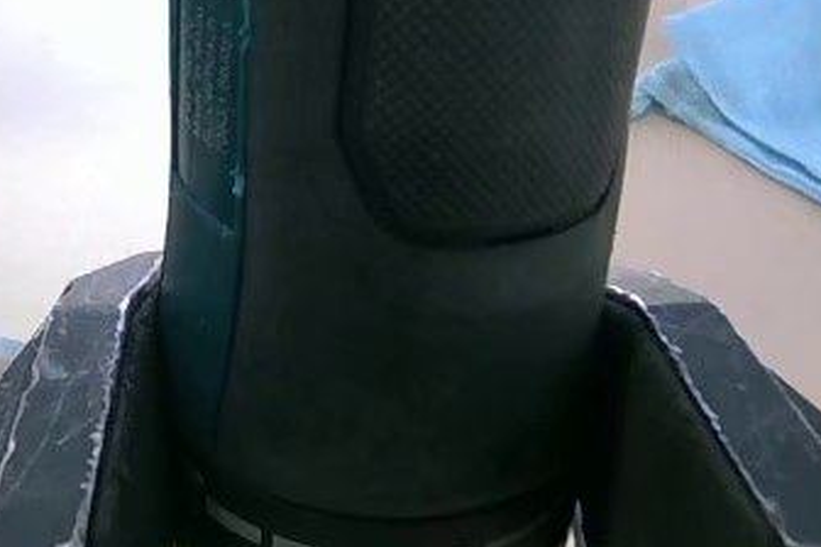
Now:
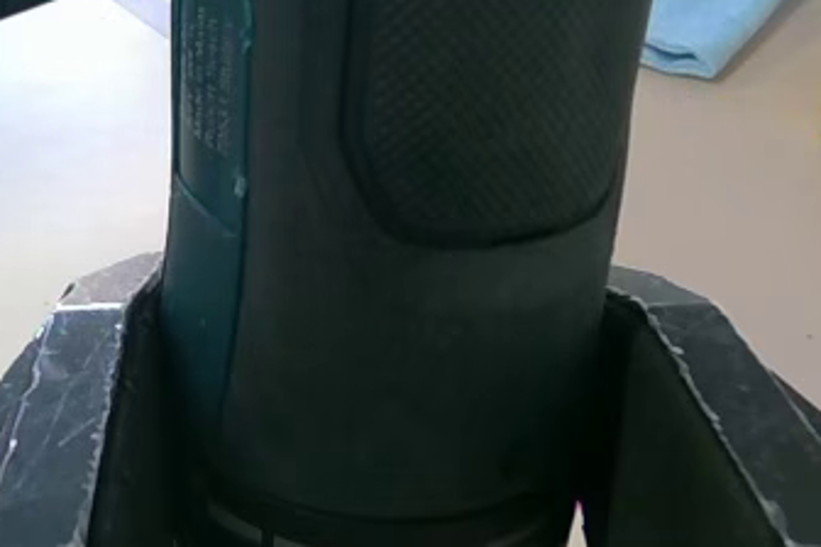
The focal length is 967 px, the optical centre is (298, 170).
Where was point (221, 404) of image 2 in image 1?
on the gripper
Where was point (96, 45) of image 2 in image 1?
hidden
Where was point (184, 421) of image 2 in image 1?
on the gripper
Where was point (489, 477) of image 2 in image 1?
on the gripper
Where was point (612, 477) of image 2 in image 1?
on the gripper
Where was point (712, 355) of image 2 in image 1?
on the gripper
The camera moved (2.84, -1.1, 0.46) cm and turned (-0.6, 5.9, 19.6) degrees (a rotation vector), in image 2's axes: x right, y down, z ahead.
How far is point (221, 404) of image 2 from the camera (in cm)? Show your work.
Match in image 1: it moves with the camera, so can't triangulate
Depth by eye ≈ 7.6 cm
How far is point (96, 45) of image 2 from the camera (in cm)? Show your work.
Match in image 1: hidden, so can't triangulate
Depth by eye ≈ 66.7 cm
